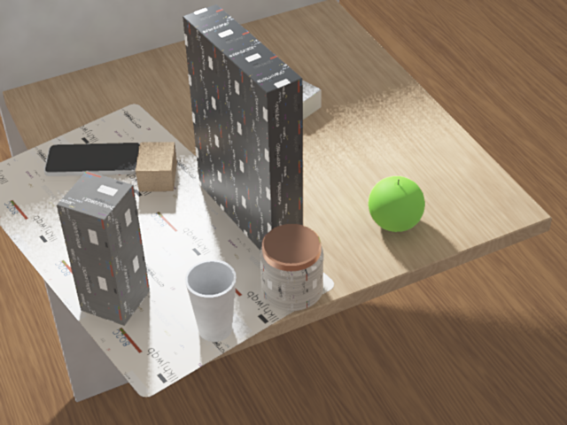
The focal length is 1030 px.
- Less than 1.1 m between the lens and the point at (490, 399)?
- Nope.
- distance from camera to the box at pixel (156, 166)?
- ~1.60 m.
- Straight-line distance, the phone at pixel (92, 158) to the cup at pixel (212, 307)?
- ~0.45 m.
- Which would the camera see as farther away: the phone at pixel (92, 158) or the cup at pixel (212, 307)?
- The phone.
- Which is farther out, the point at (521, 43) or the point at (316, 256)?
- The point at (521, 43).
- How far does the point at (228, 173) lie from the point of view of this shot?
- ~1.51 m.
